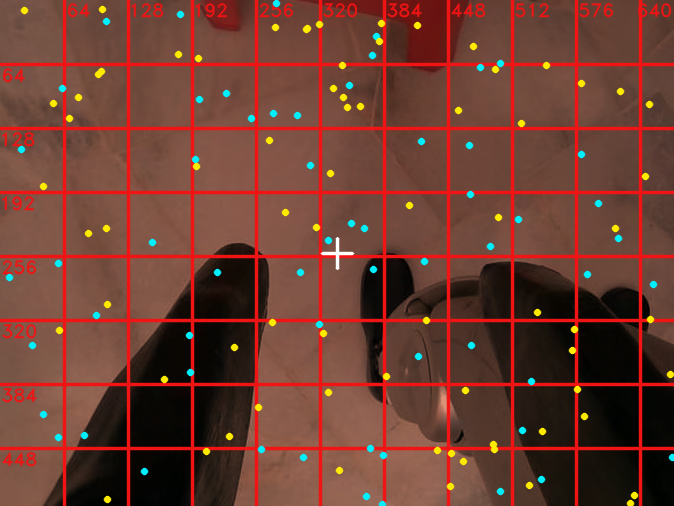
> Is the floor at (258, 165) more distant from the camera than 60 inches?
No
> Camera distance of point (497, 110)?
24.7 inches
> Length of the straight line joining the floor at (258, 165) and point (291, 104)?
3.6 inches
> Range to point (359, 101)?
24.8 inches
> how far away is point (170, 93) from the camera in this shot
25.0 inches
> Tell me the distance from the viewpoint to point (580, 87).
24.6 inches
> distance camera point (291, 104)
24.8 inches
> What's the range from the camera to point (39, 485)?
26.3 inches
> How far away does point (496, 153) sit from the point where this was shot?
24.8 inches
